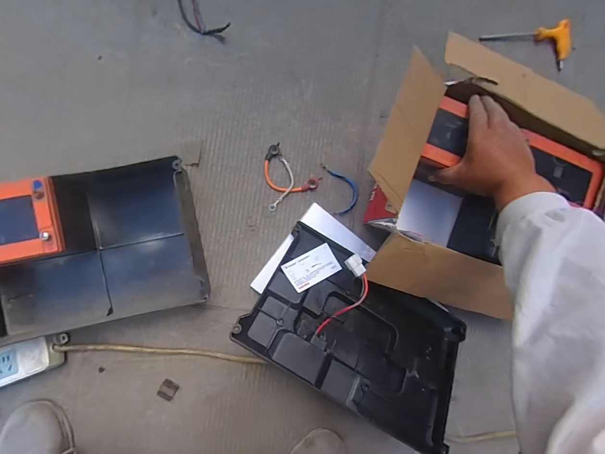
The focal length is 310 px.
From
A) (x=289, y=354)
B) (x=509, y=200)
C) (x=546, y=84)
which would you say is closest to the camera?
(x=509, y=200)

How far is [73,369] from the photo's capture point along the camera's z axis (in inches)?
19.11

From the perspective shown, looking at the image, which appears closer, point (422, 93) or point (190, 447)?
point (422, 93)

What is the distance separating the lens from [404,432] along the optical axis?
1.389ft

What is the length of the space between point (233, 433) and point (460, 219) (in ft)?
1.80

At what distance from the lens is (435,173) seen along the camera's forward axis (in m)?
0.47

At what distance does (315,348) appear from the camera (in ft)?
1.43

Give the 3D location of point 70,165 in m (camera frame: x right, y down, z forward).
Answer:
(-0.363, -0.097, 0.487)

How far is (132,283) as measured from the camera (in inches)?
19.60

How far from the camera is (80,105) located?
19.42 inches

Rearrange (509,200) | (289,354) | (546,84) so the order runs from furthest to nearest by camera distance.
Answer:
1. (546,84)
2. (289,354)
3. (509,200)

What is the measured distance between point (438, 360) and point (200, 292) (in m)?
0.38

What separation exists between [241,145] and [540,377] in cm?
47.8

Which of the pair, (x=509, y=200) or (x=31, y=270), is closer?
(x=509, y=200)

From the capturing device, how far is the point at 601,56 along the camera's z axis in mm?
604

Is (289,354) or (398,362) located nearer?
(289,354)

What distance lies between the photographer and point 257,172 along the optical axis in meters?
0.53

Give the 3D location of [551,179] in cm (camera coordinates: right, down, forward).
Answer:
(38.8, -7.4, 48.3)

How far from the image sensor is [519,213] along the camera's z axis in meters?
0.33

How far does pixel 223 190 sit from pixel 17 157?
1.028 ft

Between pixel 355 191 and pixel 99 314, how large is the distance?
458 millimetres

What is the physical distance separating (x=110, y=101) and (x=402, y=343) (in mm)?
607

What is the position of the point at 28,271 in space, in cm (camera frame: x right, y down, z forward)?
(-42.0, 6.9, 47.6)
